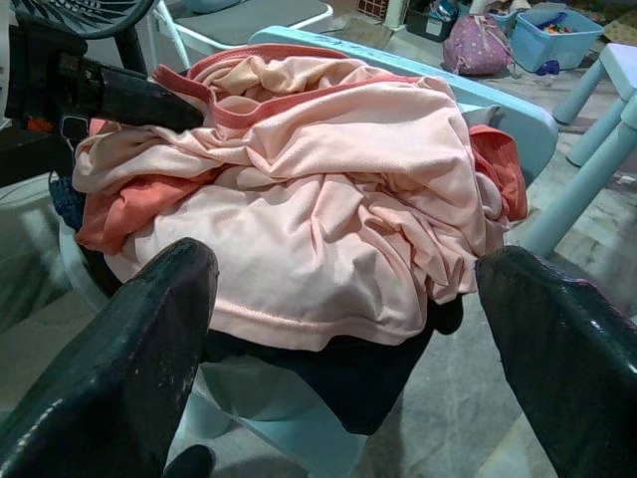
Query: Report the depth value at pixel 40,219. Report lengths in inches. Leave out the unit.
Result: 45.7
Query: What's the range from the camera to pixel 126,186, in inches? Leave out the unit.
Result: 10.5
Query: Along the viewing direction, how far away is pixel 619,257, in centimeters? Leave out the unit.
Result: 107.8
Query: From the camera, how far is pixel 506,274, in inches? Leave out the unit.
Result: 3.5
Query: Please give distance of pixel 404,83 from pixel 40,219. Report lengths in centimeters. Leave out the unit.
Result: 121.7
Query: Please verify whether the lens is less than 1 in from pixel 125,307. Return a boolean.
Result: false
